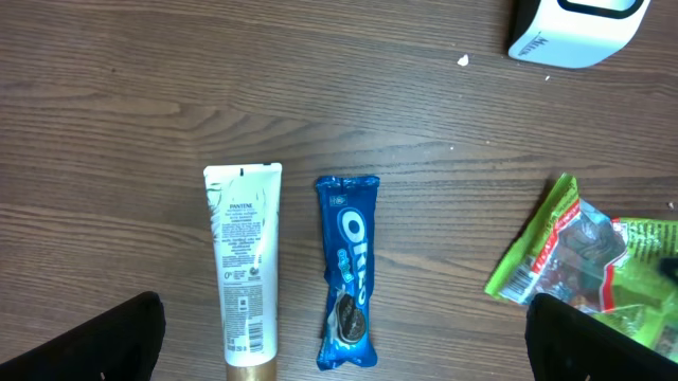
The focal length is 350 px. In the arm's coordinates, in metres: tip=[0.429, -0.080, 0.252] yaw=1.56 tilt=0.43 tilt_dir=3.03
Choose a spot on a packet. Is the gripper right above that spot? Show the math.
Packet: pixel (585, 257)
Where the gripper would land: (328, 219)
Error right in the image ≈ 0.271 m
Error up in the image ≈ -0.042 m
Image right, in the arm's axes = (cos(yaw), sin(yaw)) = (cos(1.56), sin(1.56)) = (0.011, 1.000)
Image up, in the arm's axes = (-sin(yaw), cos(yaw)) = (-1.000, 0.011)
Move = error right × image right + error up × image up = 0.271 × (0.011, 1.000) + (-0.042) × (-1.000, 0.011) = (0.045, 0.271) m
New position = tip + move = (0.429, -0.080) + (0.045, 0.271) = (0.474, 0.191) m
Length of the move = √(0.045² + 0.271²) = 0.275 m
Lined up (within 0.02 m)? 0.275 ≥ 0.02, so no
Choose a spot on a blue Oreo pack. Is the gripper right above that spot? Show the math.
Blue Oreo pack: pixel (346, 195)
Where the gripper would land: (328, 219)
Error right in the image ≈ 0.017 m
Error up in the image ≈ 0.023 m
Image right, in the arm's axes = (cos(yaw), sin(yaw)) = (cos(1.56), sin(1.56)) = (0.011, 1.000)
Image up, in the arm's axes = (-sin(yaw), cos(yaw)) = (-1.000, 0.011)
Move = error right × image right + error up × image up = 0.017 × (0.011, 1.000) + 0.023 × (-1.000, 0.011) = (-0.023, 0.017) m
New position = tip + move = (0.429, -0.080) + (-0.023, 0.017) = (0.406, -0.063) m
Length of the move = √((-0.023)² + 0.017²) = 0.029 m
Lined up (within 0.02 m)? 0.029 ≥ 0.02, so no
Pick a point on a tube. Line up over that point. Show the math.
Tube: pixel (244, 185)
Where the gripper would land: (328, 219)
Error right in the image ≈ -0.083 m
Error up in the image ≈ 0.031 m
Image right, in the arm's axes = (cos(yaw), sin(yaw)) = (cos(1.56), sin(1.56)) = (0.011, 1.000)
Image up, in the arm's axes = (-sin(yaw), cos(yaw)) = (-1.000, 0.011)
Move = error right × image right + error up × image up = -0.083 × (0.011, 1.000) + 0.031 × (-1.000, 0.011) = (-0.032, -0.083) m
New position = tip + move = (0.429, -0.080) + (-0.032, -0.083) = (0.397, -0.163) m
Length of the move = √((-0.032)² + (-0.083)²) = 0.089 m
Already lined up (within 0.02 m)? 0.089 ≥ 0.02, so no
